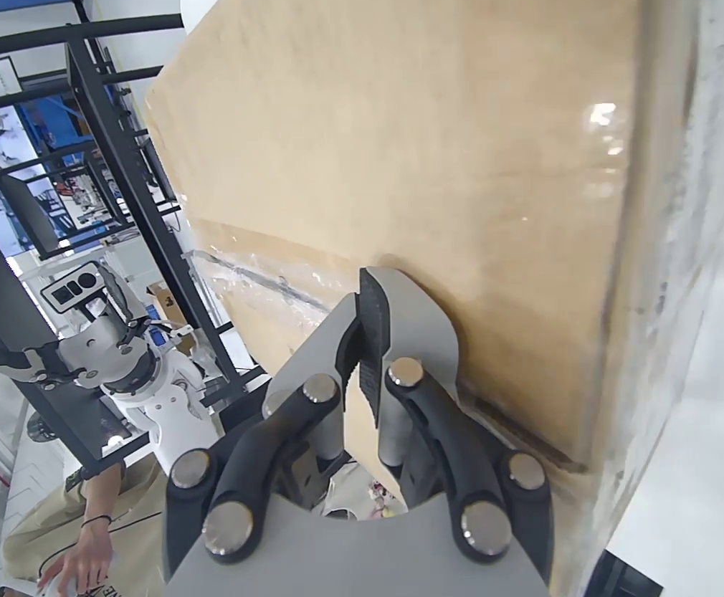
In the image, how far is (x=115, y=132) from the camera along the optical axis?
60.0 centimetres

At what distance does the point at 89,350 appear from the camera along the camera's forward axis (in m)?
0.361

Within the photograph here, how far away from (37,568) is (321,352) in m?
1.150

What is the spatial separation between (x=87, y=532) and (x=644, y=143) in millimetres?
1121

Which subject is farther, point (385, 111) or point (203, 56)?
point (203, 56)

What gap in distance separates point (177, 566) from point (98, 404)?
1.024m

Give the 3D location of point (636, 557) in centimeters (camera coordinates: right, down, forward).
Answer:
(24.0, 22.9, 29.4)

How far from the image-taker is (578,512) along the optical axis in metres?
0.093

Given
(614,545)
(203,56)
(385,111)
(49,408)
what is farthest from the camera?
(49,408)

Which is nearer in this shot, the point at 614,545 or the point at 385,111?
the point at 385,111

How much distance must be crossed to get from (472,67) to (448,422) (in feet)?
0.225

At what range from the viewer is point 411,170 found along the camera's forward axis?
8.2 centimetres

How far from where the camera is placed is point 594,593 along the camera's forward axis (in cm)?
58.5

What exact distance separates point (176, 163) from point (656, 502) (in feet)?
1.470

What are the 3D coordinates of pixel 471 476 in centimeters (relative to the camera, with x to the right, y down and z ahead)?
(1.9, 3.2, 6.4)

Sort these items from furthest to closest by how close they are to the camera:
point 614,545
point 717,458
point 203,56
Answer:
point 614,545
point 717,458
point 203,56

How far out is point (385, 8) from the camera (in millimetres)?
68

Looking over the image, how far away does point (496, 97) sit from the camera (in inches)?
2.27

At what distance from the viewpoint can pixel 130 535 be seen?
84.7 centimetres

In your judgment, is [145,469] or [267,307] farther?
[145,469]

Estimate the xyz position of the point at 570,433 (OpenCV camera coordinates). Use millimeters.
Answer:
(51, 34, 85)

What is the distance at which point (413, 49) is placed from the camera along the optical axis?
0.213ft

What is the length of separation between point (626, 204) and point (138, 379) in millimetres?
493
